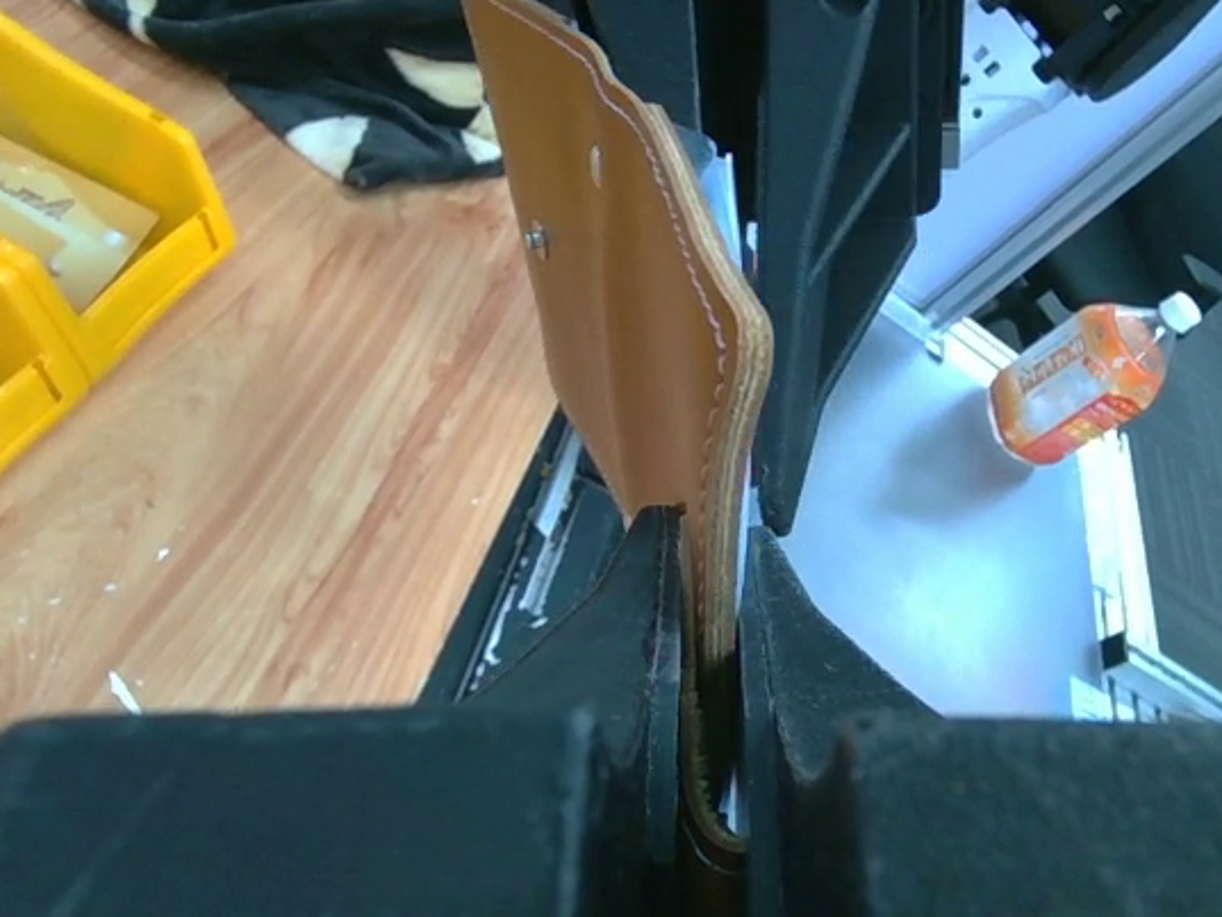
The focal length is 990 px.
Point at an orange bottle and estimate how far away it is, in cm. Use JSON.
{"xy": [1077, 385], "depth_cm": 86.5}
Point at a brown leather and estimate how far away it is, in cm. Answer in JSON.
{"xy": [647, 306], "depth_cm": 13.3}
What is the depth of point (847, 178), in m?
0.160
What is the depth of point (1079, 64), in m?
0.499
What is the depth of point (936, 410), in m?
0.905
